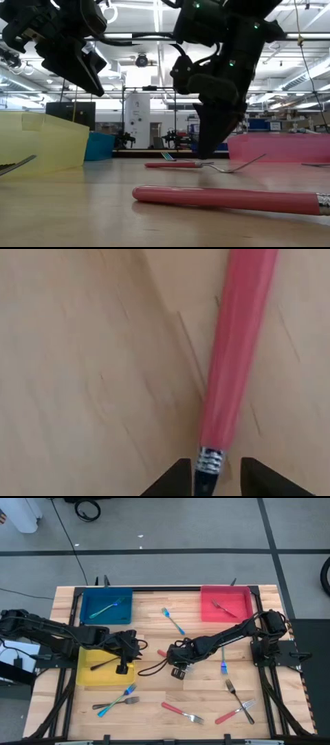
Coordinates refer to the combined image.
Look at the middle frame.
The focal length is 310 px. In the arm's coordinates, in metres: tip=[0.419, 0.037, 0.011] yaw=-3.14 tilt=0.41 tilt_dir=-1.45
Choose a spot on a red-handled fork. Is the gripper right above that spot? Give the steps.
Red-handled fork: at (240, 346)
Going straight down, the gripper lands at: (219, 466)
Error right in the image ~ 0.008 m
Error up in the image ~ 0.045 m
Image right, in the arm's axes = (cos(yaw), sin(yaw)) = (cos(-3.14), sin(-3.14)) = (-1.000, -0.002)
Image up, in the arm's axes = (-sin(yaw), cos(yaw)) = (0.002, -1.000)
Move = error right * image right + error up * image up = 0.008 * (-1.000, -0.002) + 0.045 * (0.002, -1.000) = (-0.008, -0.045) m
Target = tip + move = (0.419, 0.037) + (-0.008, -0.045) = (0.411, -0.008) m
Distance to move = sqrt((-0.008)**2 + (-0.045)**2) = 0.046 m
Lined up (within 0.02 m)? 0.046 >= 0.02, so no
